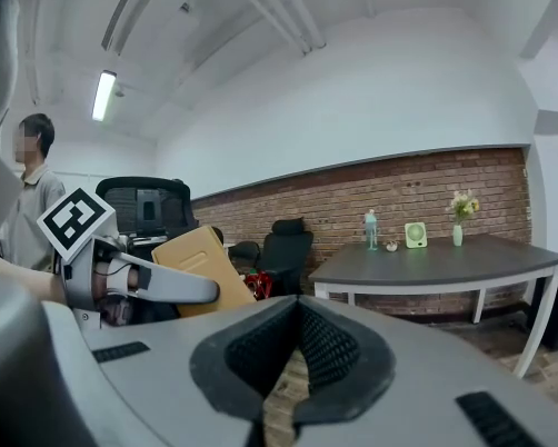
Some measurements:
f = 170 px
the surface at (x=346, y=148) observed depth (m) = 1.19
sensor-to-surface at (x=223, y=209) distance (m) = 2.23
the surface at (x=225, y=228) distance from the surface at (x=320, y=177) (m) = 1.43
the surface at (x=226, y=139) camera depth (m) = 1.96
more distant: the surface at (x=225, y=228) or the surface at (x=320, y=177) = surface at (x=225, y=228)
